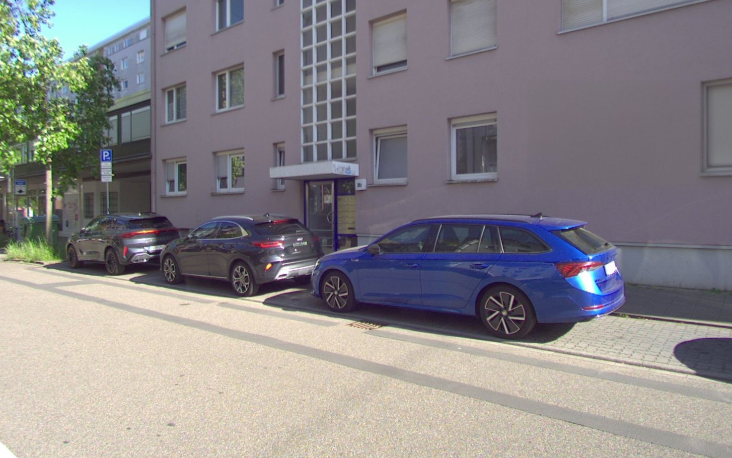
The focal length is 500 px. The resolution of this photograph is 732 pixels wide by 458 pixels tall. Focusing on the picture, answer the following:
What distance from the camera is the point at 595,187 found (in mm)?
9685

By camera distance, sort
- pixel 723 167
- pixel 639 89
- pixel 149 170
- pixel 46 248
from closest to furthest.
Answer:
pixel 723 167 → pixel 639 89 → pixel 46 248 → pixel 149 170

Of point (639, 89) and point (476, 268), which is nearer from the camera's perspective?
point (476, 268)

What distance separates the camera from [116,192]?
89.0ft

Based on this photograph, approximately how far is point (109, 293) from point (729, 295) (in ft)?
35.8

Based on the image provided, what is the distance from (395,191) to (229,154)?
7.03m

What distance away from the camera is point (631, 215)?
9.33 metres

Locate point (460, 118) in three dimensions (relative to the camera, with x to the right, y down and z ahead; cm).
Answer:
(213, -245, 1142)

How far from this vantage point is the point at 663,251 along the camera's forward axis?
359 inches

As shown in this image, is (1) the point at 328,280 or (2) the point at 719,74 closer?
(1) the point at 328,280

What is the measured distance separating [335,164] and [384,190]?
139 cm

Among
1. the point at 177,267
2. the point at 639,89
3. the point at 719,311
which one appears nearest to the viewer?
the point at 719,311

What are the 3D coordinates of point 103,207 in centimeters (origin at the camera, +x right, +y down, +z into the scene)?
(-1504, -119, 2713)

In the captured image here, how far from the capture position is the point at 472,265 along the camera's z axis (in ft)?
21.2

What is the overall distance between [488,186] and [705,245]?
3852 millimetres

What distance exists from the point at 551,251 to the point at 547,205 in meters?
4.46

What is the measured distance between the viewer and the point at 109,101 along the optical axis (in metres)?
19.1

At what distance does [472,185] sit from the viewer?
11121mm

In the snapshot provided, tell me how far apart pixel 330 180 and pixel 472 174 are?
3860 mm

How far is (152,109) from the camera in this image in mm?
23244

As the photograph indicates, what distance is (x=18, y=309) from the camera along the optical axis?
789cm

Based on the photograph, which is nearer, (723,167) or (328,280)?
(328,280)

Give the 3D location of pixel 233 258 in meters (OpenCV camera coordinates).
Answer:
(-2.55, 0.55, 9.37)
